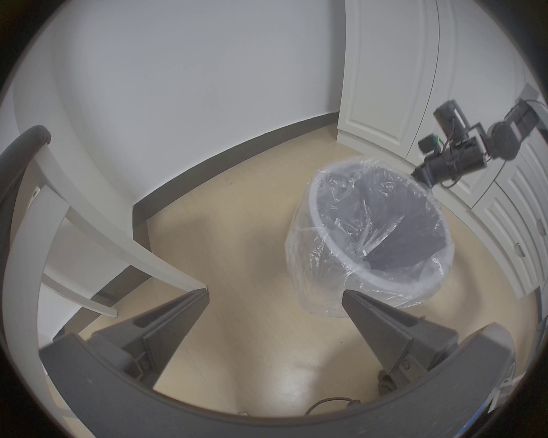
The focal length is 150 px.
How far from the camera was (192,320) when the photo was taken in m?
0.072

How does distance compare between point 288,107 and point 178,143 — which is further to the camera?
point 288,107

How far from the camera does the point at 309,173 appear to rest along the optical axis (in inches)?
24.01

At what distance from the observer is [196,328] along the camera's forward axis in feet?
0.955

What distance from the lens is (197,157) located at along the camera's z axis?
54.7 centimetres

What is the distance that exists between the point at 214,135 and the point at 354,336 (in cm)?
80.7

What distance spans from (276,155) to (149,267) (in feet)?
2.311

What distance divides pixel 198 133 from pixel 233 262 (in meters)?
0.500

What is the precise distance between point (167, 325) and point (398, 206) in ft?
1.175

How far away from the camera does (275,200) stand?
52.8cm

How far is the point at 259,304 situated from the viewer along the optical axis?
327 mm

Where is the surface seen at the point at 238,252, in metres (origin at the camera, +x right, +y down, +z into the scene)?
(-0.101, 0.095, 0.416)

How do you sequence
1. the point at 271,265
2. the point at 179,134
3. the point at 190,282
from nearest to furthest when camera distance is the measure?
the point at 190,282 < the point at 271,265 < the point at 179,134

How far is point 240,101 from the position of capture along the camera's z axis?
0.506 m

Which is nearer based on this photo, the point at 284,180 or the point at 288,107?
the point at 284,180

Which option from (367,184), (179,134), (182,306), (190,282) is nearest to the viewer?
(182,306)

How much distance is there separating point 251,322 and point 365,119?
920 millimetres

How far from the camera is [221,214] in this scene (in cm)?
50.7

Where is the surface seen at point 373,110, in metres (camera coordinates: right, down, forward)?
(0.461, -0.503, 0.499)

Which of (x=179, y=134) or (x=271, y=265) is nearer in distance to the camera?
(x=271, y=265)

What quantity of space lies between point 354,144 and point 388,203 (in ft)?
2.066

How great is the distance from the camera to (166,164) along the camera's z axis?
474 millimetres

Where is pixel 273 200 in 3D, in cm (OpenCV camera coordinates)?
(0.2, -6.7, 52.7)
